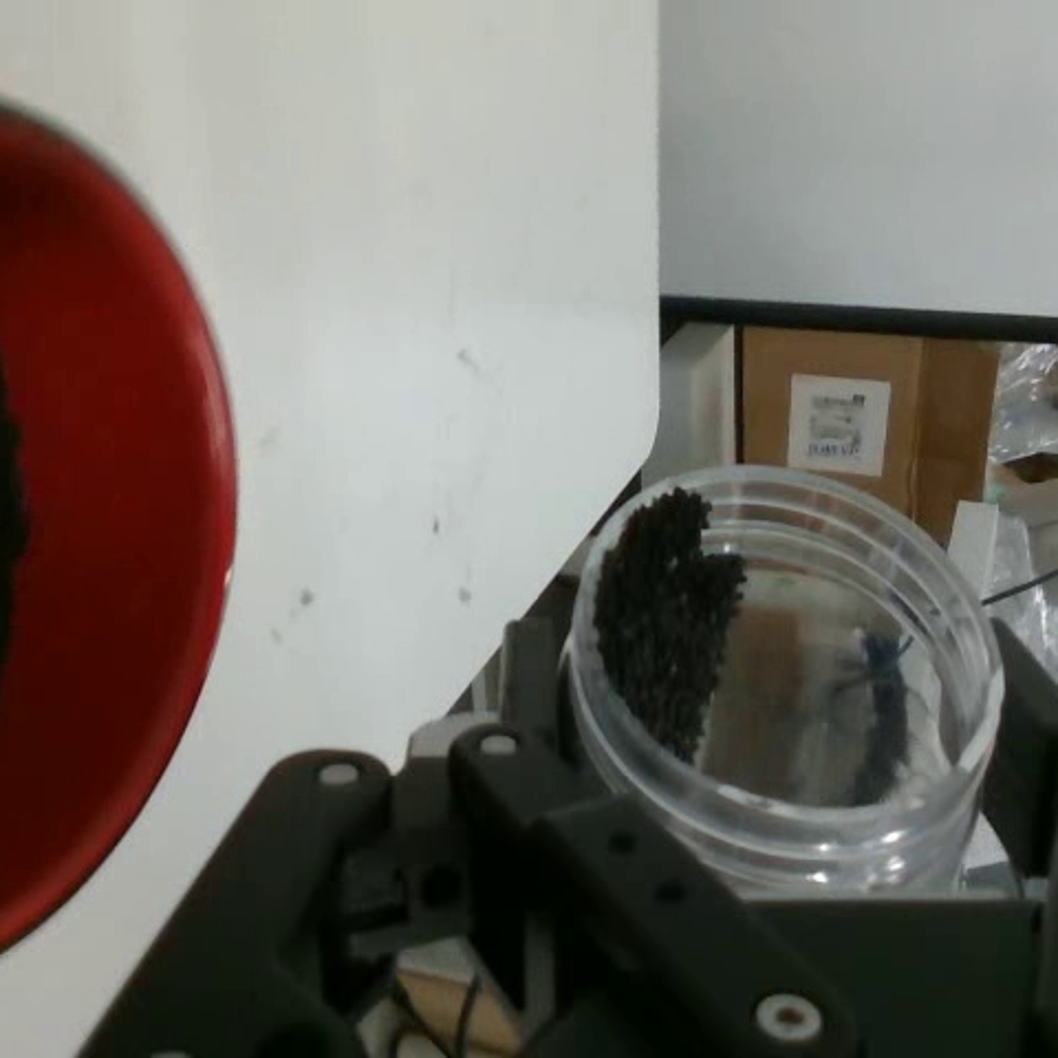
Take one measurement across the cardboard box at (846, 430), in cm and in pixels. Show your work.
Physical size ≈ 24.0 cm
Edges: (742, 421), (986, 443)
Size in the image = √((986 − 742)² + (443 − 421)²) = 245 px
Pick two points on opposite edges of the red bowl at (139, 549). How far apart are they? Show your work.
Physical size ≈ 15.1 cm
Edges: (35, 124), (35, 929)
Size in the image = 929 − 124 = 805 px
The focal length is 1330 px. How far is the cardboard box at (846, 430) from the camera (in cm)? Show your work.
Distance = focal length × physical size ÷ size in the image = 1330 × 24.0 ÷ 245 = 130.3 cm
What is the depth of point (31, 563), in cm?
30.3
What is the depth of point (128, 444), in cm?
29.8
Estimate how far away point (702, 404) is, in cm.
125.9
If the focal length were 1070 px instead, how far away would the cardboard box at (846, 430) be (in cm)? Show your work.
Distance = focal length × physical size ÷ size in the image = 1070 × 24.0 ÷ 245 = 104.8 cm
